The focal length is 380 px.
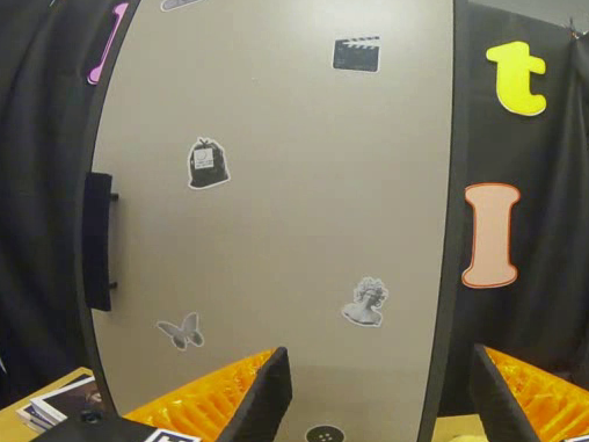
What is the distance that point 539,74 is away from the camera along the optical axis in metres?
0.812

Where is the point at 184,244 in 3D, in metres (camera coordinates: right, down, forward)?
(-0.106, 0.026, 0.343)

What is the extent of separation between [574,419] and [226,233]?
12.11 inches

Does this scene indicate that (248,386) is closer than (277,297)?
Yes

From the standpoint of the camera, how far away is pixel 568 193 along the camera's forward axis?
0.818 m

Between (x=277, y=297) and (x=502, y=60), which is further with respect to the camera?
(x=502, y=60)

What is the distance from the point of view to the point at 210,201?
0.337 meters

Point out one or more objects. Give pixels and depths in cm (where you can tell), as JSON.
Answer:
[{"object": "booklets", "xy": [60, 404]}, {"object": "closed cabinet door", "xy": [270, 224], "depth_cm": 33.4}]

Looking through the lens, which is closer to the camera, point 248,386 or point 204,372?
point 248,386

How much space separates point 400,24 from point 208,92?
7.97 inches

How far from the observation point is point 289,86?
32.1cm

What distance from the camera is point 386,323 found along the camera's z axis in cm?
33.5

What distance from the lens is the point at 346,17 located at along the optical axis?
0.310m

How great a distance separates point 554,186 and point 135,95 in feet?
3.367

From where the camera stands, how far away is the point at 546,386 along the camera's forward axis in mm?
91

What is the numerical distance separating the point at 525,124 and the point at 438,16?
731mm

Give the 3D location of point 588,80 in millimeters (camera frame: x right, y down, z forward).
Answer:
(809, -454, 723)

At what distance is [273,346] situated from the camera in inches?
13.64
